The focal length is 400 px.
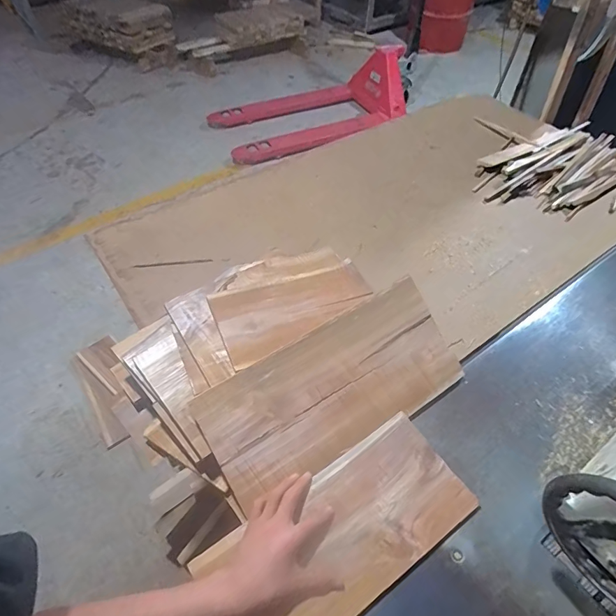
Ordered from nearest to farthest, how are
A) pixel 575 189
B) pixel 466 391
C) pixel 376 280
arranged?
1. pixel 466 391
2. pixel 376 280
3. pixel 575 189

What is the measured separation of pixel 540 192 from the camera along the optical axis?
1.124m

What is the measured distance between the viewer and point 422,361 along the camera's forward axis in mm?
719

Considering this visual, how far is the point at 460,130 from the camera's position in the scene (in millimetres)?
1320

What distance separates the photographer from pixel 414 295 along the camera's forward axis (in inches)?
29.19

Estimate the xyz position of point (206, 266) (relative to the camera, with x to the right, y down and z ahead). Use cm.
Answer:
(-24.0, -9.8, 95.8)

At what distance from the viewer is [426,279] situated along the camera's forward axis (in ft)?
3.070

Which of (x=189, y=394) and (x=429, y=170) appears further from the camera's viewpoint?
(x=429, y=170)

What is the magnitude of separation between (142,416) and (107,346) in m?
1.071

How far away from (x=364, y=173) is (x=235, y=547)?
1.019 meters

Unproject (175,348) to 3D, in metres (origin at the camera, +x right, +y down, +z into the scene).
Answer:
(-0.221, 0.068, 0.676)

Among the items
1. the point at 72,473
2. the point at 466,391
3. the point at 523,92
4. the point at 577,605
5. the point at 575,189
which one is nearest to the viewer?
the point at 577,605

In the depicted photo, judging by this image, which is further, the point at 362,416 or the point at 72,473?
the point at 72,473

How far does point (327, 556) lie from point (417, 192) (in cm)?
93.7

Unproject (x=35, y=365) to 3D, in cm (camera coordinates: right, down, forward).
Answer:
(-112.0, 23.7, 166.5)

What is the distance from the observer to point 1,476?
1.452 m

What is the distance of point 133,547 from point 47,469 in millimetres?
452

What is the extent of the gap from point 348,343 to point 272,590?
0.358 meters

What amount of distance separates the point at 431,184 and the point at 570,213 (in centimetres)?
37.3

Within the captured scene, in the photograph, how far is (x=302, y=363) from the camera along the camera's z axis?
0.651m

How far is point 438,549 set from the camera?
581mm

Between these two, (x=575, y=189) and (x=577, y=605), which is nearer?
(x=577, y=605)

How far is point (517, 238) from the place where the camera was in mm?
1027
